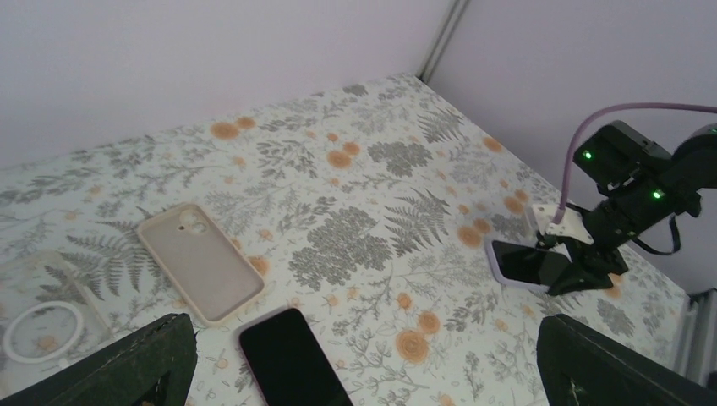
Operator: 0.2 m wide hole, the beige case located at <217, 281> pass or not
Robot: Yes.
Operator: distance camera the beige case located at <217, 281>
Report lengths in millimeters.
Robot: 399 mm.
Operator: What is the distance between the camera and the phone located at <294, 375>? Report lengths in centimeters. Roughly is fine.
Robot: 36 cm.
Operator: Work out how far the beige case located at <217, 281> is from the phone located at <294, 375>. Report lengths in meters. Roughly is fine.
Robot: 0.13 m.
